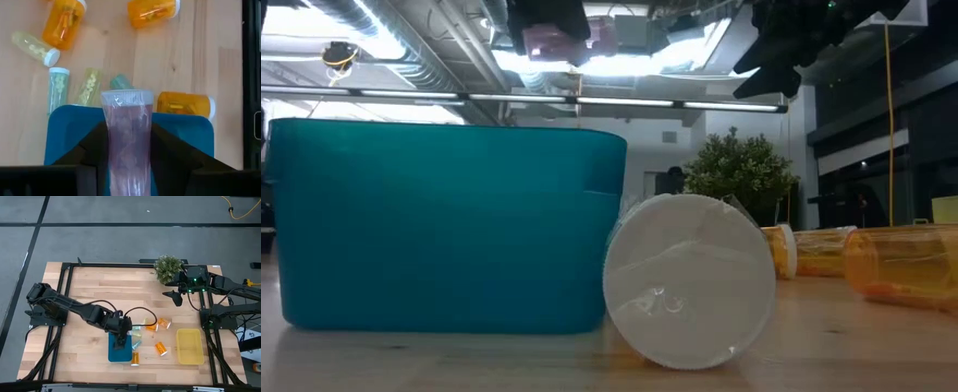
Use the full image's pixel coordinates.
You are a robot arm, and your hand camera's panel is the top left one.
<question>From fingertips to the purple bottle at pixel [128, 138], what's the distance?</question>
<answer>0.017 meters.</answer>
